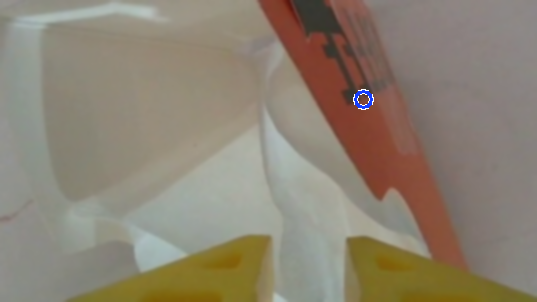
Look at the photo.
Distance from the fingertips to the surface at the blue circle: 38 mm.
